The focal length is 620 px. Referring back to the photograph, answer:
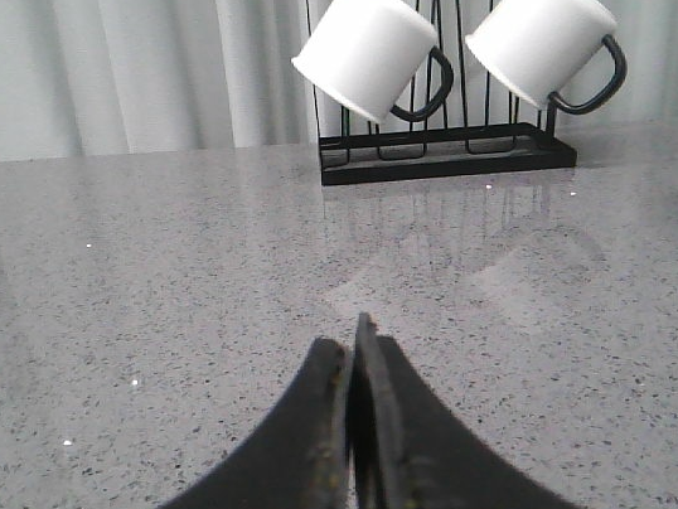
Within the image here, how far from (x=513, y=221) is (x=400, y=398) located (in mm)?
364

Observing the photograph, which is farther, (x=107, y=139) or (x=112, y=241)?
(x=107, y=139)

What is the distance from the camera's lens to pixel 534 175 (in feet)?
1.765

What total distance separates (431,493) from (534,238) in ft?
1.172

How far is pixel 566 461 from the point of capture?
22.4 cm

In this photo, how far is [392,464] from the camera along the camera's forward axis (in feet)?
0.274

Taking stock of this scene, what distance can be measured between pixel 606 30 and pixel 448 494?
49.7 centimetres

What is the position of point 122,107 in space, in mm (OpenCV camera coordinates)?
(-239, -163, 693)

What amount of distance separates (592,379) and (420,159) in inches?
13.50

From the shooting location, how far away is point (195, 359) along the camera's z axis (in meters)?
0.300

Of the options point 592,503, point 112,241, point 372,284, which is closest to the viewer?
point 592,503

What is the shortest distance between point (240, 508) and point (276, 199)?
461 millimetres

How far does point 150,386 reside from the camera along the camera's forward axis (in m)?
0.283

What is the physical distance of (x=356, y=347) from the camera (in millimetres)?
121

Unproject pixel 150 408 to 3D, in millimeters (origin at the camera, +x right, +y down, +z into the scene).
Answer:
(-80, 65, 268)

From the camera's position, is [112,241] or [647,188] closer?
[112,241]

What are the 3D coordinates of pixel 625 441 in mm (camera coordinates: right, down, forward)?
(106, 69, 231)

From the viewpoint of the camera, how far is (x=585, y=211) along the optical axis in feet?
1.481

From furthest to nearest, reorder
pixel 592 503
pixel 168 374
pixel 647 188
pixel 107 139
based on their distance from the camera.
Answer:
pixel 107 139
pixel 647 188
pixel 168 374
pixel 592 503

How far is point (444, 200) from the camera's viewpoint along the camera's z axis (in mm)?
489

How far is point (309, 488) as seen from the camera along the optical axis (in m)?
0.071

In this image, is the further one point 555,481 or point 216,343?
point 216,343

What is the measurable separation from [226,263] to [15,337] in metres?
0.125
